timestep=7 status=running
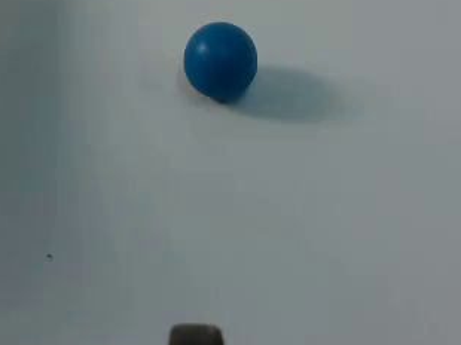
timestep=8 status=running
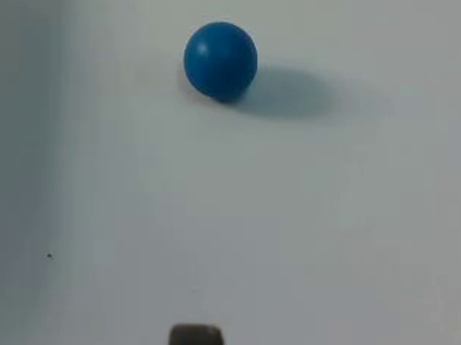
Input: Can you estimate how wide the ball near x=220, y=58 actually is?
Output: approx. 4.3 cm
